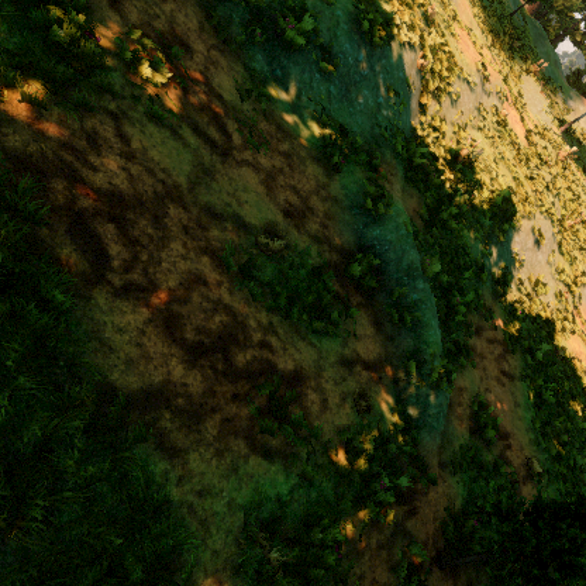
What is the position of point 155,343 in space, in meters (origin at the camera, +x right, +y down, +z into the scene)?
(-1.35, 0.51, 4.74)

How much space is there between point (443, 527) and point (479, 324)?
19.6 ft

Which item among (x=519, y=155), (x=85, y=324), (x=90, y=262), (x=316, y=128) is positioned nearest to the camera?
(x=85, y=324)

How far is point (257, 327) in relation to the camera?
589cm

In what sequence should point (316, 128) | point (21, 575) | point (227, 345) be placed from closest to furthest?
point (21, 575) < point (227, 345) < point (316, 128)

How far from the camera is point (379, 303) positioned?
27.2 ft

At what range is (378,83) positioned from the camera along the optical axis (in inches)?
388

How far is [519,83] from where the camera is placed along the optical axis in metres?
21.4

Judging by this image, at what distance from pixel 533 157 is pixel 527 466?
11860mm

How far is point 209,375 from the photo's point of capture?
5.05m

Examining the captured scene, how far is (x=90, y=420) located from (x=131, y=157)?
3041 mm

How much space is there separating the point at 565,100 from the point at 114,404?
37681 millimetres

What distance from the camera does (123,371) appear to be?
172 inches

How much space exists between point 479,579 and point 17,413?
7.54m

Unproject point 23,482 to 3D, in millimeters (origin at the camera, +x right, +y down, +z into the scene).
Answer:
(-1801, 1292, 3268)

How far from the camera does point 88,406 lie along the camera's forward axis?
156 inches

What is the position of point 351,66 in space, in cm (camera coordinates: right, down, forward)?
(128, -473, 948)

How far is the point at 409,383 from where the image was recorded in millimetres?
7853

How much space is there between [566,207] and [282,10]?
15059 millimetres

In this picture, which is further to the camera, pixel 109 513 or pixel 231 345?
pixel 231 345

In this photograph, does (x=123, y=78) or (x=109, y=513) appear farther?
(x=123, y=78)

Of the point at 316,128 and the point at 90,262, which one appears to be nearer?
the point at 90,262

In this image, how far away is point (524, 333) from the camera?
12981mm
